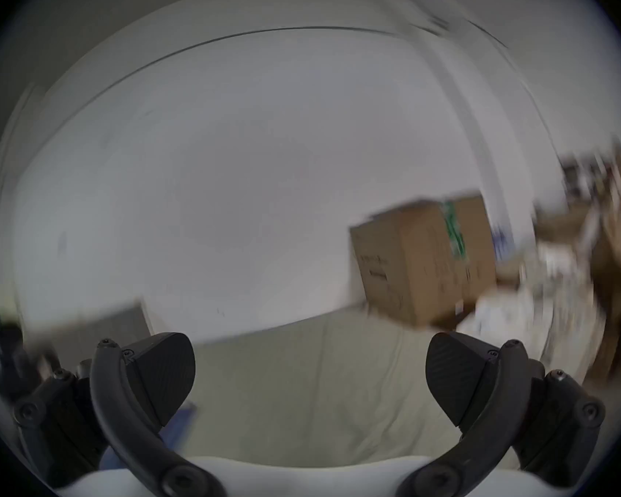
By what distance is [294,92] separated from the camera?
1.330m

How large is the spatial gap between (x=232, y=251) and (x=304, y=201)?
0.551 metres

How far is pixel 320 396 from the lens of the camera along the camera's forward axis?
51.2cm

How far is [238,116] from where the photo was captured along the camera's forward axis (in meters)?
1.269

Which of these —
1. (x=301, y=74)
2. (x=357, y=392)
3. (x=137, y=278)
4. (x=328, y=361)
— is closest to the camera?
(x=357, y=392)

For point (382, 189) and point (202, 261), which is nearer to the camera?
point (202, 261)

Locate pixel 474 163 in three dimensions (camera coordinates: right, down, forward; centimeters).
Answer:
(163.7, -81.6, 152.7)

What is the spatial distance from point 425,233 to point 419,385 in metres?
0.552

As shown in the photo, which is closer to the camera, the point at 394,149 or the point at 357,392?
the point at 357,392

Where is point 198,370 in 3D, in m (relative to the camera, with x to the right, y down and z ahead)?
(-0.497, 0.552, 0.744)

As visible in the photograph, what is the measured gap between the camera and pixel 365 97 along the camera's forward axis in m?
1.399

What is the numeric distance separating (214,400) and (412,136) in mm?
2057

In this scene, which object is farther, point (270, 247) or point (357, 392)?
point (270, 247)

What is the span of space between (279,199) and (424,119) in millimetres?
1509

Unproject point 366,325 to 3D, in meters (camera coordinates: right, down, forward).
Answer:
(0.286, 0.397, 1.005)

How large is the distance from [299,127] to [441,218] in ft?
3.676

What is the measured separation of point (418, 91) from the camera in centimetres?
148.0

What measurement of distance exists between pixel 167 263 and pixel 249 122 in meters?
1.140

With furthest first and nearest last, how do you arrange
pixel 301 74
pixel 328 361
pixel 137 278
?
pixel 301 74
pixel 137 278
pixel 328 361

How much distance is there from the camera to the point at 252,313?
1222mm

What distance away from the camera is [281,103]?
51.71 inches

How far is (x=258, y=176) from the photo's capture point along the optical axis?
4.160 ft

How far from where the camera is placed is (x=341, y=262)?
1.315 metres
